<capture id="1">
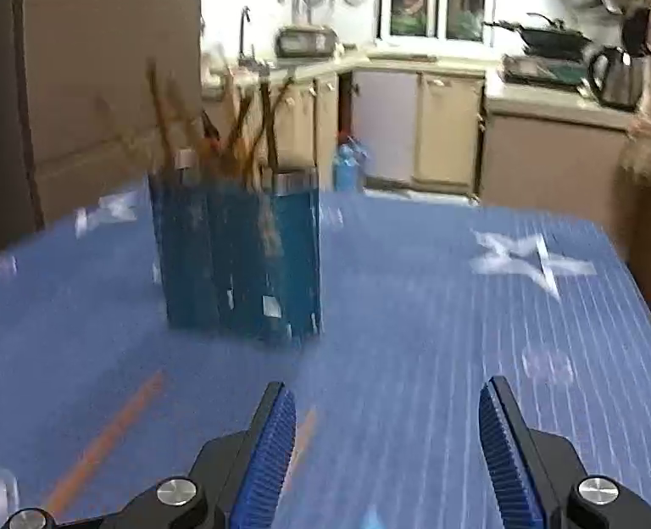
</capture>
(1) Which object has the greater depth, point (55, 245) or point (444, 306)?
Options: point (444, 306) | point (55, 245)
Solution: point (55, 245)
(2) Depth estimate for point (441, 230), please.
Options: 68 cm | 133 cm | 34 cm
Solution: 68 cm
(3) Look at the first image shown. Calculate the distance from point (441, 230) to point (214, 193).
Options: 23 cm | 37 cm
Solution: 37 cm
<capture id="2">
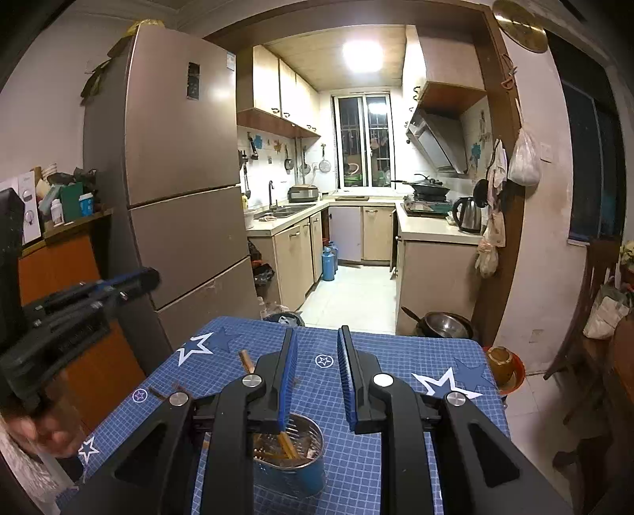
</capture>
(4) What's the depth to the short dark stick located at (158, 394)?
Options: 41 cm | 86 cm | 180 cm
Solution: 41 cm
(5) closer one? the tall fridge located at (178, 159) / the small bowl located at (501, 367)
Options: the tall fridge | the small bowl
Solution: the tall fridge
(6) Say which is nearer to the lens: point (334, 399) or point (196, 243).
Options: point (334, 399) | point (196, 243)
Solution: point (334, 399)
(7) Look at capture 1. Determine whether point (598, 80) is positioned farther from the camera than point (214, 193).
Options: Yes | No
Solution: Yes
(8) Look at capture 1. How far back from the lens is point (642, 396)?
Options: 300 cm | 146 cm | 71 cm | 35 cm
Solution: 35 cm
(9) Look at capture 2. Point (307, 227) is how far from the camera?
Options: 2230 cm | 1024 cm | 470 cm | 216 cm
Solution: 216 cm
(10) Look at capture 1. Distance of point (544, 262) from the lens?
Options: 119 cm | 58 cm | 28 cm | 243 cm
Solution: 58 cm
